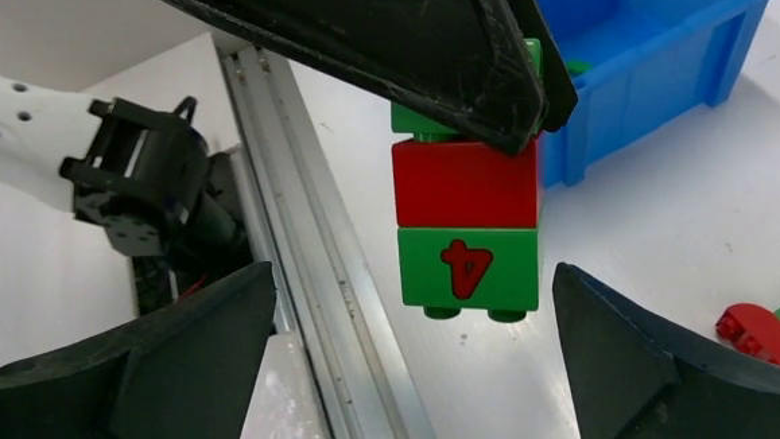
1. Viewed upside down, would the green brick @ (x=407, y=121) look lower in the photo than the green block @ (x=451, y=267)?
Yes.
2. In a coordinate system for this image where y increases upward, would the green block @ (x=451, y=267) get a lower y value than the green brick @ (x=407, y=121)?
Yes.
